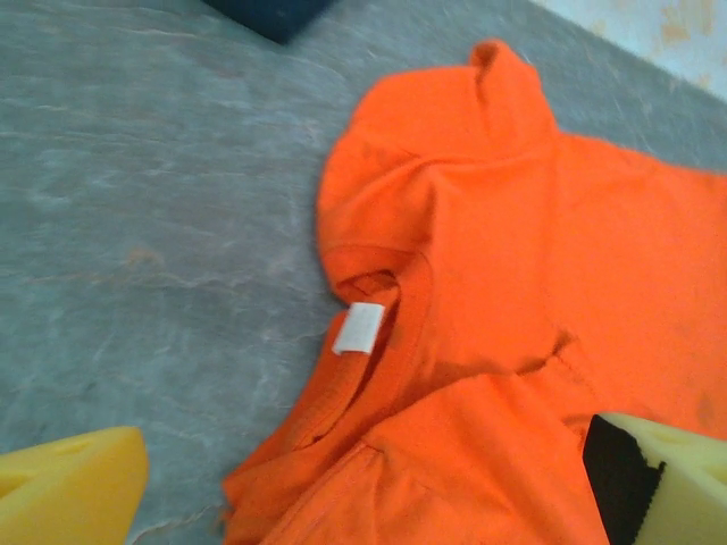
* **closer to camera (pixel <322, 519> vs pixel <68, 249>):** pixel <322, 519>
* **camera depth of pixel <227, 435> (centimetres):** 21
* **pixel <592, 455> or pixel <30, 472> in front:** pixel <30, 472>
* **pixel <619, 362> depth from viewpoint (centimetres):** 30
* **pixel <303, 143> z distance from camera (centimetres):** 30
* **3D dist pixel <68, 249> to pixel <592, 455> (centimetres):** 25
